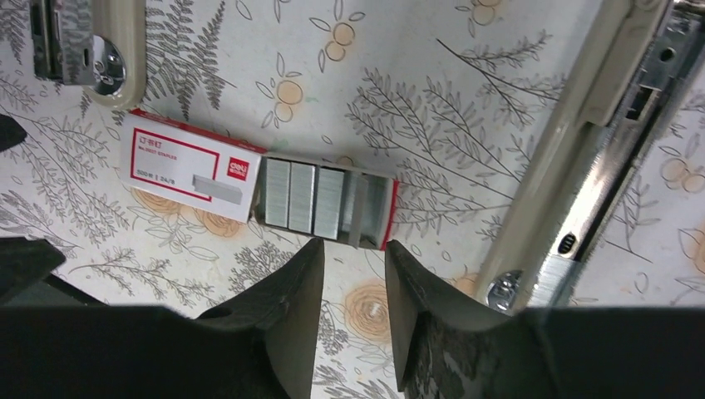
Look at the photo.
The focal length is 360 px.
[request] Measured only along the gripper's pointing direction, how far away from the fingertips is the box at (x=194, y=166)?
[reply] The box at (x=194, y=166): 4.7 cm.
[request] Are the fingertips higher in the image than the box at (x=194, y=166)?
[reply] No.
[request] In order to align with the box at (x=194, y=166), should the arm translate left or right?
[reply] Going by the photo, left.
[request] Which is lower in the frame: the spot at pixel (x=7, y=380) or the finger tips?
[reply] The spot at pixel (x=7, y=380) is lower in the frame.
